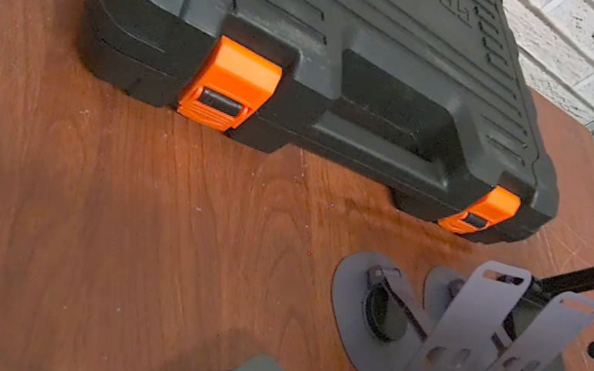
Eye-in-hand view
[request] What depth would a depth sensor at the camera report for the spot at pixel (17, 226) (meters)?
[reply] 0.224
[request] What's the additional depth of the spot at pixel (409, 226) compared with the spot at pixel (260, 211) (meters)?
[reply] 0.086
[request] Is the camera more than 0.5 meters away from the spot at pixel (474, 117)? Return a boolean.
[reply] false
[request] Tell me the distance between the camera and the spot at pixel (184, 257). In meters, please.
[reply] 0.268
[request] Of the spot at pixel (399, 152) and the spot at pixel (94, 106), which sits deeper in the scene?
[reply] spot at pixel (399, 152)
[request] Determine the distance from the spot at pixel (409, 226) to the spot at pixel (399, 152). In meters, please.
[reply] 0.080
